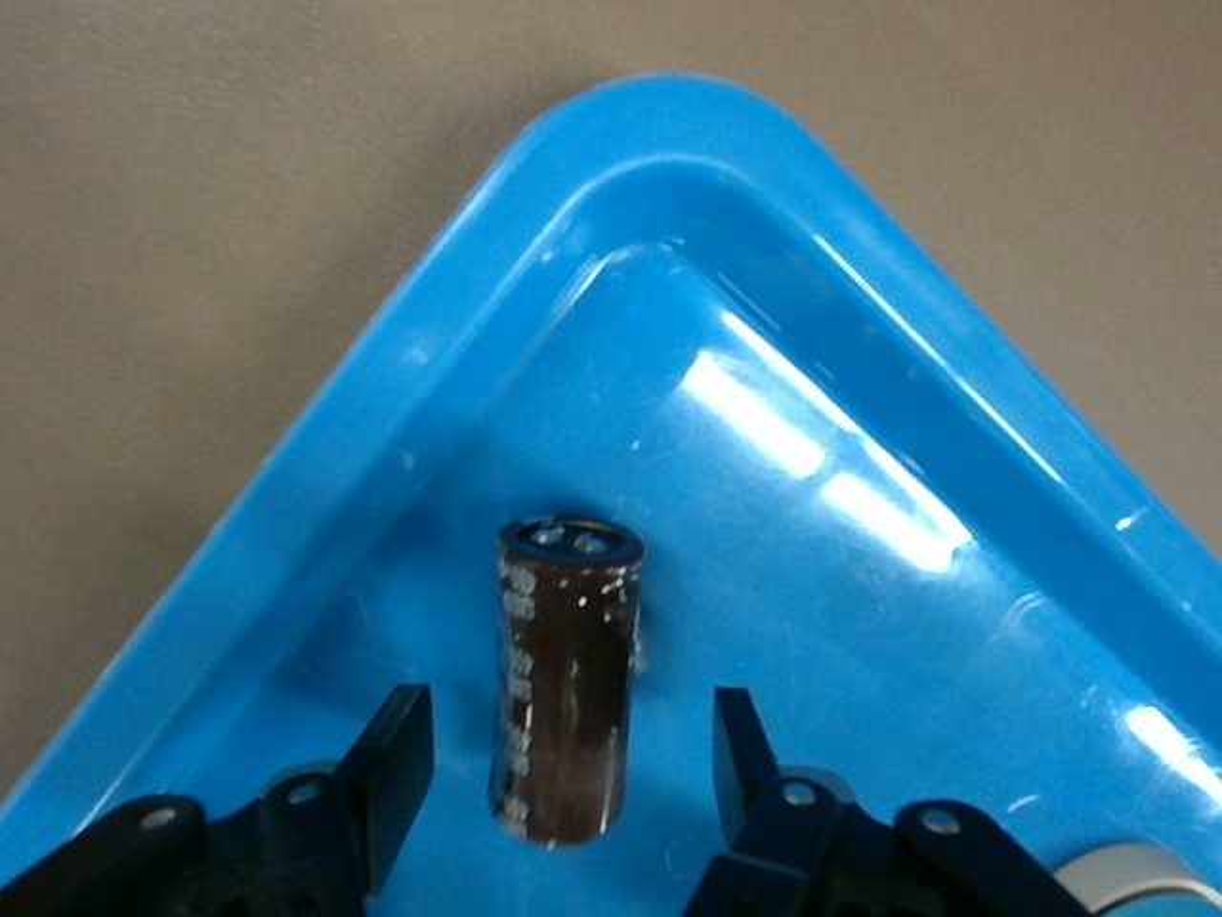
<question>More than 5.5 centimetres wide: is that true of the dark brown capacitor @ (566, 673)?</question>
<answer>no</answer>
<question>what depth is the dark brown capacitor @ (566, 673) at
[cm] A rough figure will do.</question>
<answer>13</answer>
